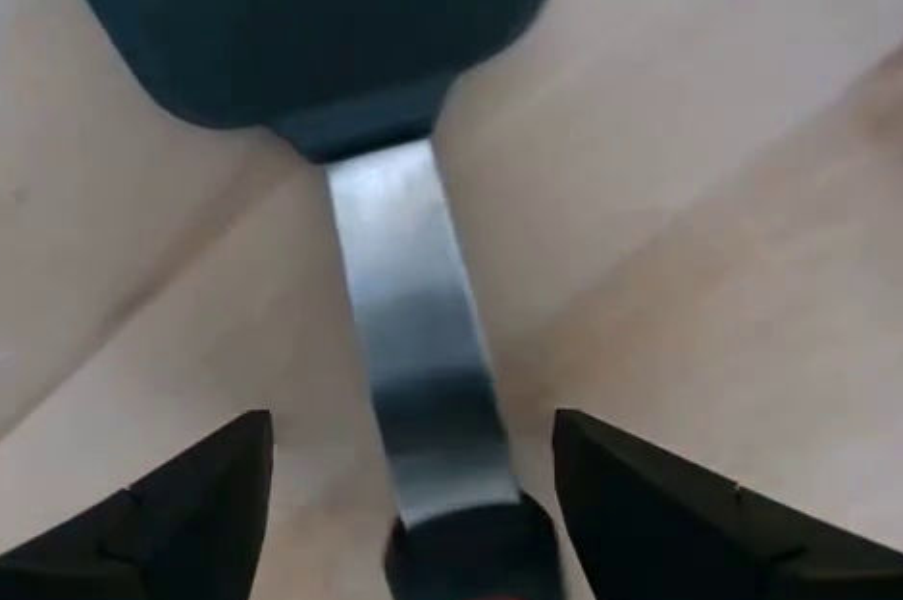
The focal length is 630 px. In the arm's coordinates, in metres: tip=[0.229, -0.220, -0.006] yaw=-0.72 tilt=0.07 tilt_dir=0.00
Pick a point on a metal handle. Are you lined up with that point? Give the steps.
Metal handle: pixel (411, 358)
Spot straight below the gripper: (416, 443)
Offset right in the image ≈ -0.002 m
Offset up in the image ≈ 0.017 m
Image right, in the arm's axes = (cos(yaw), sin(yaw)) = (cos(-0.72), sin(-0.72)) = (0.752, -0.659)
Image up, in the arm's axes = (-sin(yaw), cos(yaw)) = (0.659, 0.752)
Move = offset right · image right + offset up · image up = -0.002 · (0.752, -0.659) + 0.017 · (0.659, 0.752) = (0.010, 0.014) m
New position = tip + move = (0.229, -0.220) + (0.010, 0.014) = (0.239, -0.206) m
Distance to move = √(0.010² + 0.014²) = 0.017 m
Lined up (within 0.02 m)? 0.017 < 0.02, so yes
